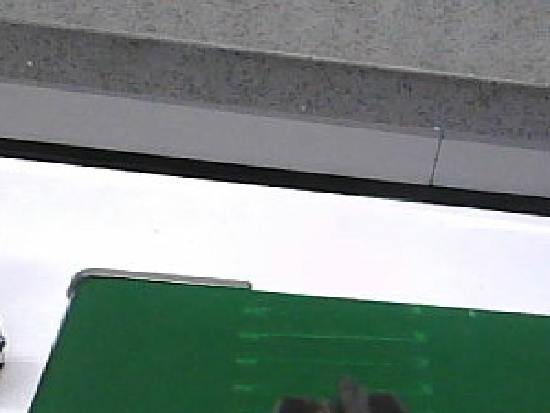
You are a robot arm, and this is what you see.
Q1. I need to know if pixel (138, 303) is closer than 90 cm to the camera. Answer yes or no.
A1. yes

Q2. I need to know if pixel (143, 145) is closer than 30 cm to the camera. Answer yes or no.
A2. no

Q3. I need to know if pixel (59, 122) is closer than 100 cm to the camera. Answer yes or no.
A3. yes

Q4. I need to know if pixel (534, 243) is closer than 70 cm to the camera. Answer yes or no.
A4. yes

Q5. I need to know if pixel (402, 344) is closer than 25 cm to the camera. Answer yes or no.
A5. no

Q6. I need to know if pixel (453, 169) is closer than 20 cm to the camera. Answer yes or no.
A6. no

